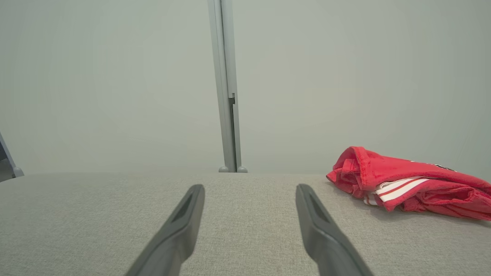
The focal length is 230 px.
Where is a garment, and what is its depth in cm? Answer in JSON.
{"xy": [393, 182], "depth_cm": 32.2}
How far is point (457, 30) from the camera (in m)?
0.571
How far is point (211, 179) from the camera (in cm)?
46.9
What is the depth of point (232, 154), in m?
0.850
